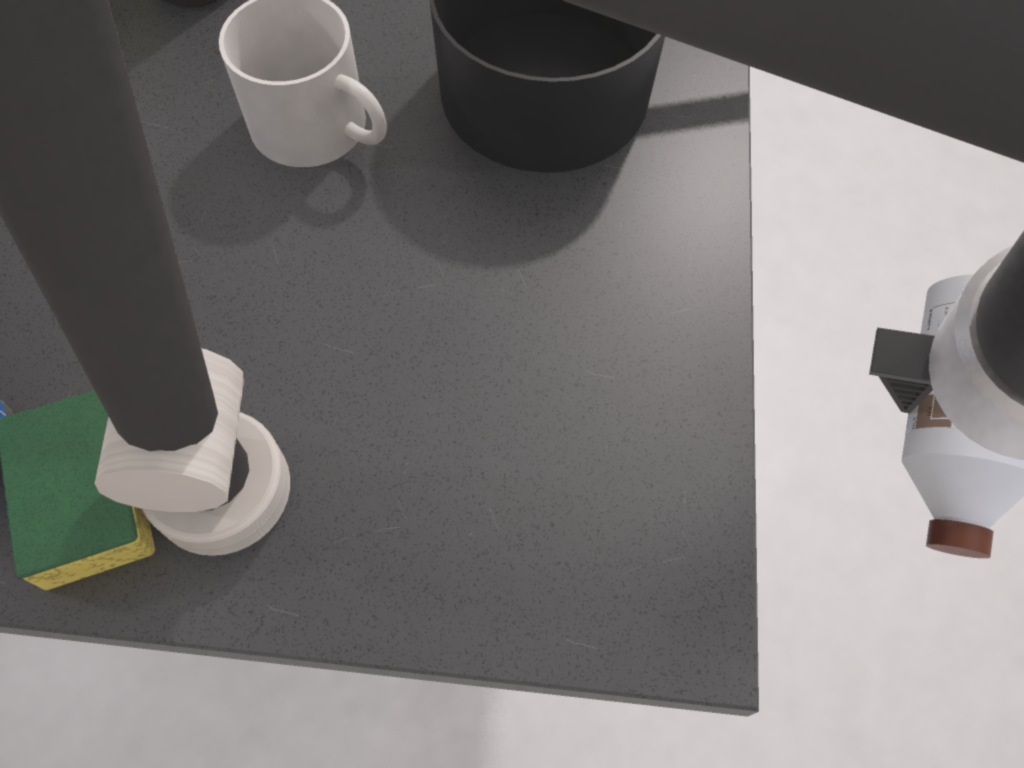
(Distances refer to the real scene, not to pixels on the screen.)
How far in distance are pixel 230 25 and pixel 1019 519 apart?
1343 mm

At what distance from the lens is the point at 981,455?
44.0cm

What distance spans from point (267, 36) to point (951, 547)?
566 millimetres

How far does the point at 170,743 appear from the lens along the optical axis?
125.2cm

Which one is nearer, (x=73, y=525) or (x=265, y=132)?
(x=73, y=525)

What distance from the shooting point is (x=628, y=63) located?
0.599 meters

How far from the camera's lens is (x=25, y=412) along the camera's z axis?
547 mm

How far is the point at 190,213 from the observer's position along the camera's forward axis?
657 millimetres

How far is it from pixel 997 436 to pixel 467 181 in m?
0.422

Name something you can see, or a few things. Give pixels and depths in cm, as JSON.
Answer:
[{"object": "mug", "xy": [303, 106], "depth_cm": 62.2}]

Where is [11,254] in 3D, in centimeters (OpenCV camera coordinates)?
(-35.5, -9.2, 63.9)

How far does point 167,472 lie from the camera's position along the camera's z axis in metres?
0.436

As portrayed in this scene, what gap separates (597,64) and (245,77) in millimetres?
277

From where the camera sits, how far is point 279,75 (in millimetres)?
700

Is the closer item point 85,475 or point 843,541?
point 85,475

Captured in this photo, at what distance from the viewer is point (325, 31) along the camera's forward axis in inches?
26.12

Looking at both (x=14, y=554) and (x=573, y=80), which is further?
(x=573, y=80)

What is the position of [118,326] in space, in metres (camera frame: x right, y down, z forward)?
(-0.144, -0.021, 0.331)
